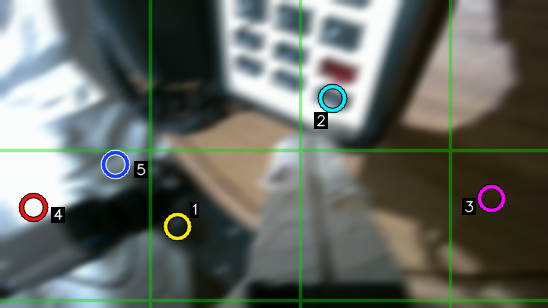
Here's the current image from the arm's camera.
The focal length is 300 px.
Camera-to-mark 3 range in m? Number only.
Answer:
0.130
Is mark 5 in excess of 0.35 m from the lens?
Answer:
Yes.
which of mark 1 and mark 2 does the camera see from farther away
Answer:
mark 1
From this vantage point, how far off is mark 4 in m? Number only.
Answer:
0.623
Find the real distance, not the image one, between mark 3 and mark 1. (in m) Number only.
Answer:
0.532
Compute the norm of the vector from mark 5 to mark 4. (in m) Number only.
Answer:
0.182
